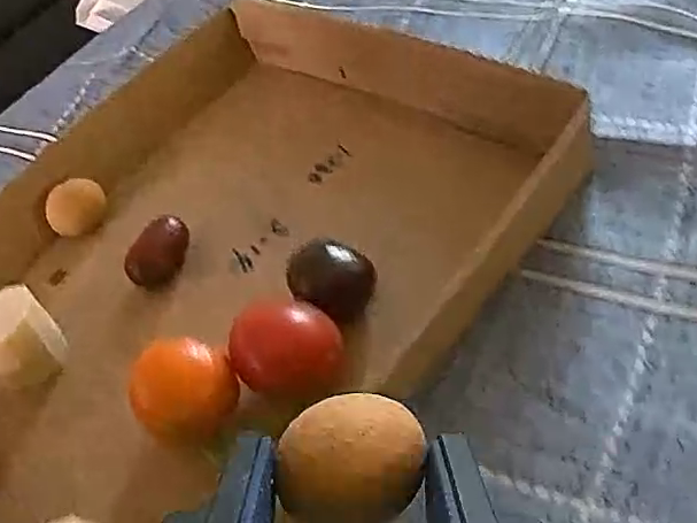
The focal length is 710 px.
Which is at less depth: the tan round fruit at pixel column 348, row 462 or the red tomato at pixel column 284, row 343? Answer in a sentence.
The tan round fruit is closest.
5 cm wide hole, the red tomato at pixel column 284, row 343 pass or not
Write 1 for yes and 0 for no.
1
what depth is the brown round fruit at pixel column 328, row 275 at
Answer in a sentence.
It's about 22.7 cm away.
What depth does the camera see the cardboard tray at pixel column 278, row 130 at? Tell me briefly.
Estimated at 31.8 cm.
